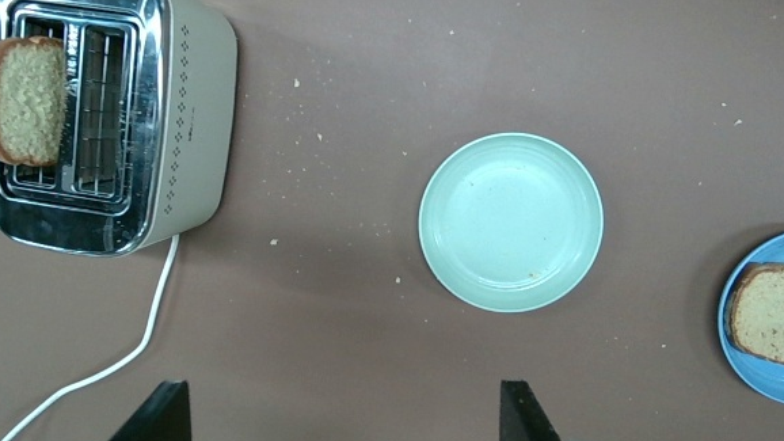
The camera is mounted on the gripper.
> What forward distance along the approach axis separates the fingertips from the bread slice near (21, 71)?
25.7 cm
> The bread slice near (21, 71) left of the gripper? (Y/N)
Y
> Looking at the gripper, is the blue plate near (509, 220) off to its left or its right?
right
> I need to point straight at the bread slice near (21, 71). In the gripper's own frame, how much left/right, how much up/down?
27.2 cm left, 13.6 cm up
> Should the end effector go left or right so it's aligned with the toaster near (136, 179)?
left
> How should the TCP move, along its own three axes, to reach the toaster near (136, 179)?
19.2 cm left, 4.9 cm up, 27.4 cm forward
